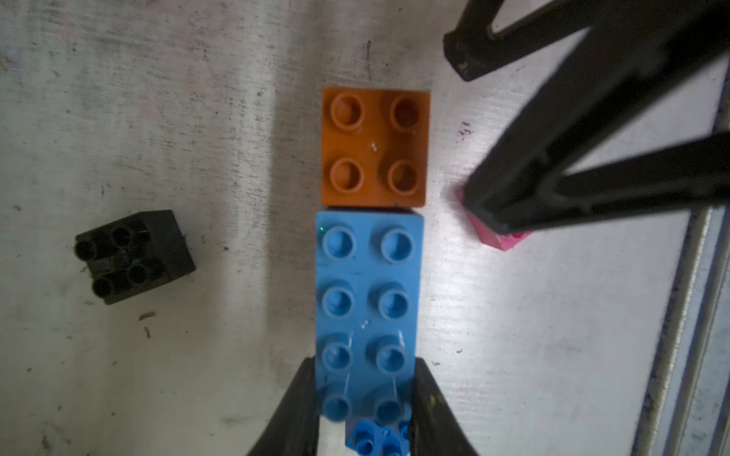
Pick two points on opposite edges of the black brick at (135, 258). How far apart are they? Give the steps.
Actual size ≈ 3.1 cm
Opposite edges: (120, 219), (147, 290)
Size in the image = √((147 − 120)² + (290 − 219)²) = 76 px
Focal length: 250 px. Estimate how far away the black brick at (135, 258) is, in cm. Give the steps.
Depth = focal length × actual size / size in the image = 250 × 3.1 / 76 = 10.2 cm
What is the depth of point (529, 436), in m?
0.153
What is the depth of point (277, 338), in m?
0.138
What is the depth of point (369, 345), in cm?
8.3
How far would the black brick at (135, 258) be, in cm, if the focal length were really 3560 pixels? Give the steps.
Depth = focal length × actual size / size in the image = 3560 × 3.1 / 76 = 145.2 cm
